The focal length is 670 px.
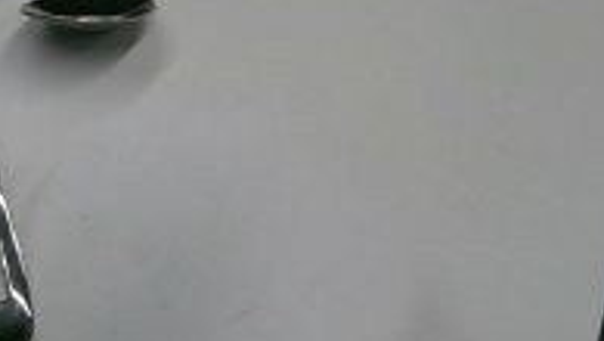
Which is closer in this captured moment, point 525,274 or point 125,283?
point 125,283

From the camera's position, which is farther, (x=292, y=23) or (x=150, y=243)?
(x=292, y=23)

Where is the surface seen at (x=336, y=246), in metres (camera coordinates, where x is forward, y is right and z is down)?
(0.158, 0.007, 0.018)

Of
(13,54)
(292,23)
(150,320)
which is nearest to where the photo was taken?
(150,320)

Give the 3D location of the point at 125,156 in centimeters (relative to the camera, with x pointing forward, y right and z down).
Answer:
(16.5, -4.4, -0.4)

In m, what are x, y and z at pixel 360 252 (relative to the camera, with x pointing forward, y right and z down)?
(0.158, 0.013, 0.019)

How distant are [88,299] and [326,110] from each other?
8.6 cm

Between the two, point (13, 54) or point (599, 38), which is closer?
point (13, 54)

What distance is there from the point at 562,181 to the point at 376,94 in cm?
5.4

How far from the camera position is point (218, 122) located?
0.18 meters

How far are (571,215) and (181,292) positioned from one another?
3.94 inches

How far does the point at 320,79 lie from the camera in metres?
0.20

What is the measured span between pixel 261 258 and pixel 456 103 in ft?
0.27

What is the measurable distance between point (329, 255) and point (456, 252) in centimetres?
3.0

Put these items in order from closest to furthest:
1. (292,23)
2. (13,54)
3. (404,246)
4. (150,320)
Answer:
(150,320), (404,246), (13,54), (292,23)

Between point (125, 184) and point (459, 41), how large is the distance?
0.12 m

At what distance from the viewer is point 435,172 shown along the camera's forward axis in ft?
0.59

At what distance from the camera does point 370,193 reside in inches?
6.72

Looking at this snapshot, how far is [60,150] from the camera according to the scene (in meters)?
0.16

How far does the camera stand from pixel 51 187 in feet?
0.51

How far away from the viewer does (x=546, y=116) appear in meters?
0.20

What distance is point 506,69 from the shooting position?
0.706 feet

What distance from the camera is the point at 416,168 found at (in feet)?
0.59
